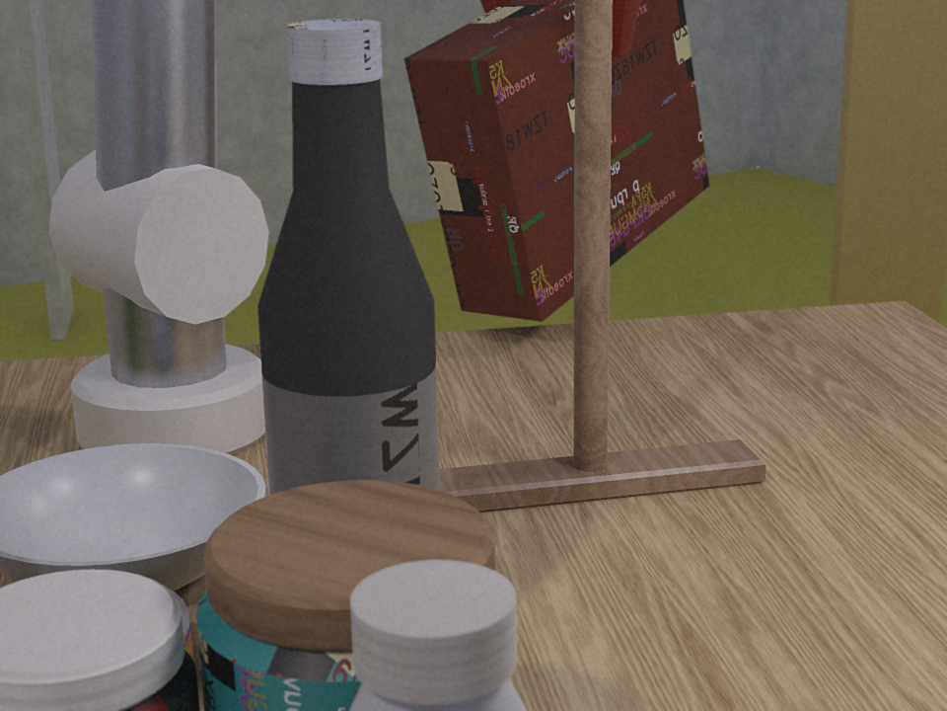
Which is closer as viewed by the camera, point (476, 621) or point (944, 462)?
point (476, 621)

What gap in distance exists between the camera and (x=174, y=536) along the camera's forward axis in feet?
2.184

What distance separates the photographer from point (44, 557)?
64.6 cm

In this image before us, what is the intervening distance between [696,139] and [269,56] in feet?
10.893

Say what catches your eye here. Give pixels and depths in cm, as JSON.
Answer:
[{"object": "box", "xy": [525, 146], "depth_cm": 86.0}, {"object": "bowl", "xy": [121, 510], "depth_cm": 67.7}]

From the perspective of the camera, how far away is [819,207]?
4639 millimetres

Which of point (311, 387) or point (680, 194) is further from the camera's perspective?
point (680, 194)

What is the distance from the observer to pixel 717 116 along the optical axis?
5059 millimetres

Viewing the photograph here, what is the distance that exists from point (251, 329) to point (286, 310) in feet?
10.232

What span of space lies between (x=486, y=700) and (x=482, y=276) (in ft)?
2.093

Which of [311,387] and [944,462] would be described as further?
[944,462]

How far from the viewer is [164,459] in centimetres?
68.5

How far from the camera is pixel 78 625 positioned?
393 millimetres

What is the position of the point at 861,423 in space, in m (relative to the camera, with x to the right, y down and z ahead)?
(0.198, 0.035, 0.790)

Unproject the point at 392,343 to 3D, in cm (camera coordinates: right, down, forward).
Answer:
(-2.7, -0.4, 50.4)

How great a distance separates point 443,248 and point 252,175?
0.563m

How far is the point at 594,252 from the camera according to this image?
67.2cm

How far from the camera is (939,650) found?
1.871ft
